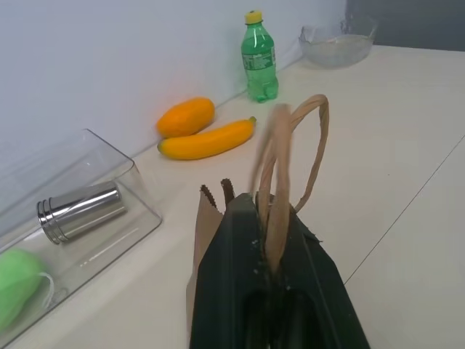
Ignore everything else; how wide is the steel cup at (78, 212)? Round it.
Looks like 5 cm.
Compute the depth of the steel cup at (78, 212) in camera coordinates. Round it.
Somewhere near 35 cm.
